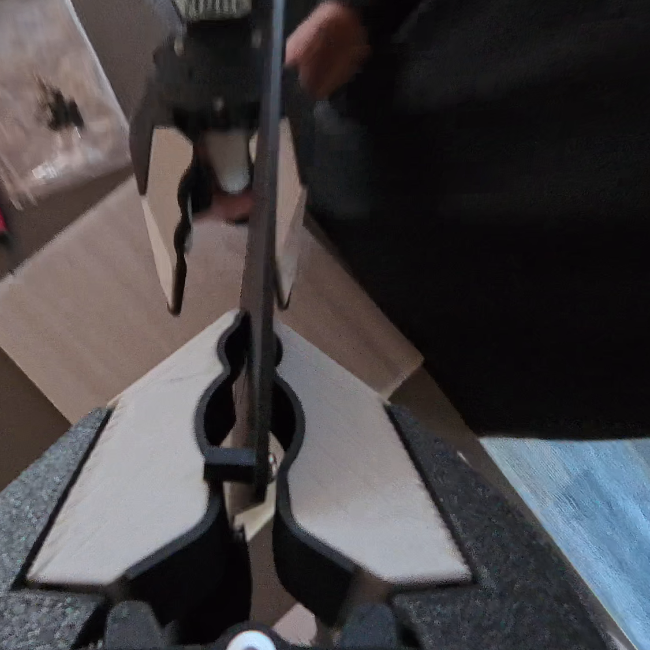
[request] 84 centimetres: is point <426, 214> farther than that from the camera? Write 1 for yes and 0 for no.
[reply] 0
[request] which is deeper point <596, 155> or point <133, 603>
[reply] point <596, 155>
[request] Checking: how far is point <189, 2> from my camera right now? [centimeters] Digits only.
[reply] 24.3
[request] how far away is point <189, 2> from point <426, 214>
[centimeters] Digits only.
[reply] 20.9
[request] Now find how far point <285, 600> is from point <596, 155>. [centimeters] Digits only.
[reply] 39.3
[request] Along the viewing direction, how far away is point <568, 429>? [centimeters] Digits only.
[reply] 39.3
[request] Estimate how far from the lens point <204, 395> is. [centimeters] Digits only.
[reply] 9.4
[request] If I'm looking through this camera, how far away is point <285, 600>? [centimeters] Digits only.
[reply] 39.2
